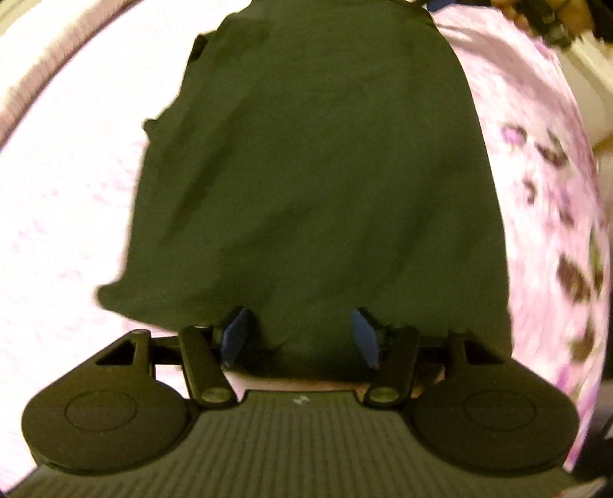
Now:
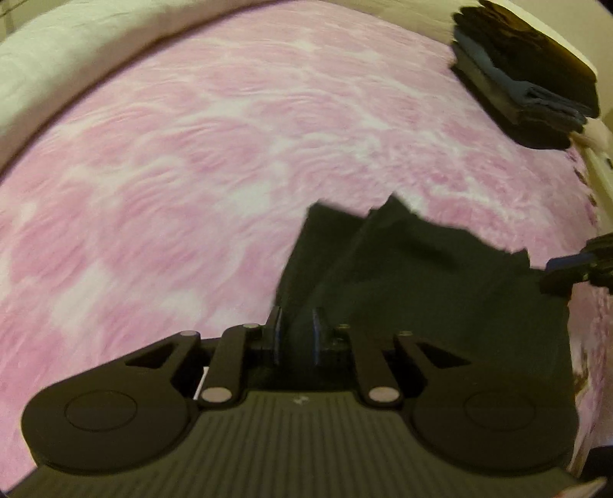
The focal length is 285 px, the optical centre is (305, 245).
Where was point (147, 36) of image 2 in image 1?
[120, 0]
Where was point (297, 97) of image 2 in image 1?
out of view
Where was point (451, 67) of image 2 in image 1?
out of view
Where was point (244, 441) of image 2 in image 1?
on the gripper
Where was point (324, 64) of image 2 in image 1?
out of view
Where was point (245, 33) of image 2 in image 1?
out of view
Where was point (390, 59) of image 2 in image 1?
out of view
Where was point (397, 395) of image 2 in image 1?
on the gripper
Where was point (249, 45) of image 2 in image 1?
out of view
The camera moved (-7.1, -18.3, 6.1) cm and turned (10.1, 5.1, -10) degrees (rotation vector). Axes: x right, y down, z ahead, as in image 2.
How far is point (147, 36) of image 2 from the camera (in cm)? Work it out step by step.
Match in image 1: (120, 0)
Lens distortion: too large to triangulate
Depth ≈ 35.4 cm
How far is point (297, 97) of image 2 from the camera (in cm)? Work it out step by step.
Match in image 1: out of view, so can't triangulate
Depth ≈ 34.5 cm
